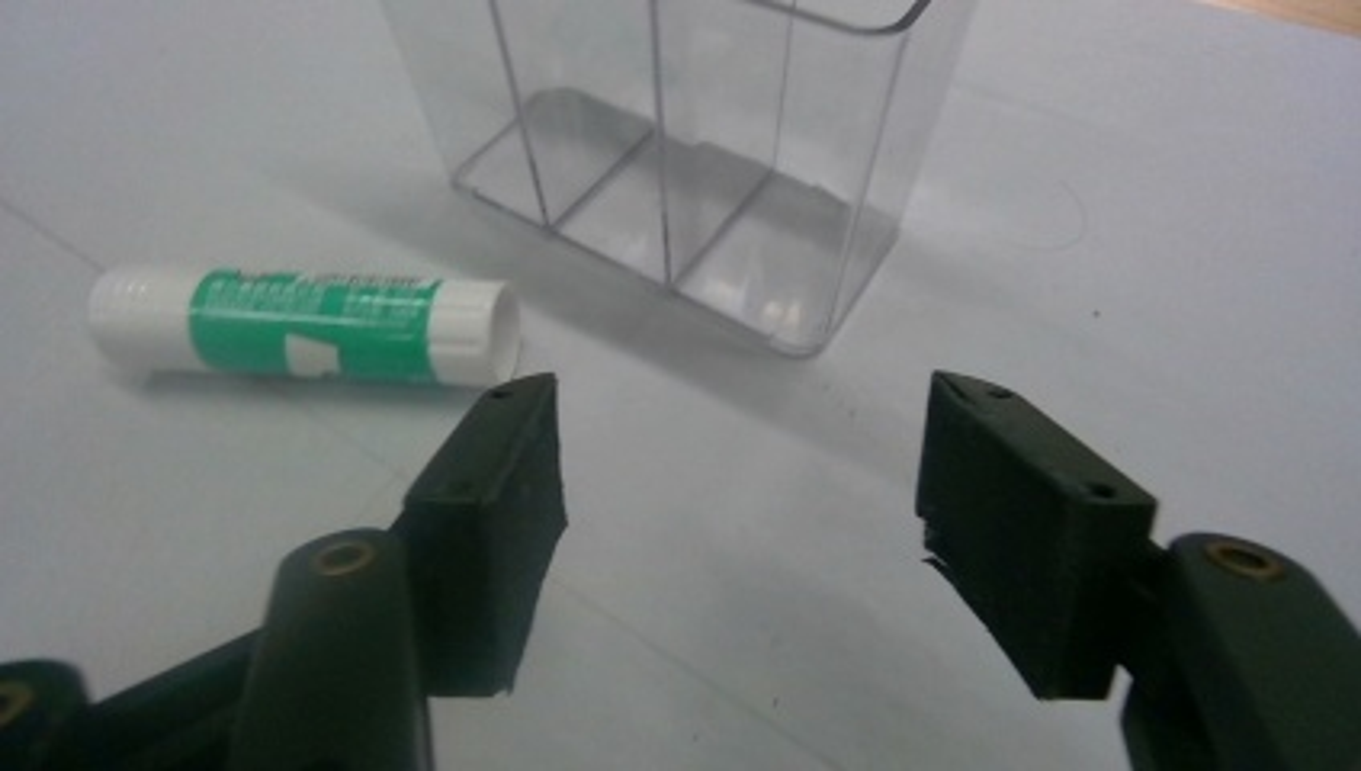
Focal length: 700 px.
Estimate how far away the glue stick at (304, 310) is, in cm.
16.5
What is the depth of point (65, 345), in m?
0.184
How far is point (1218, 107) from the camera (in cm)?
23.0
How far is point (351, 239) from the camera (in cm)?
20.4
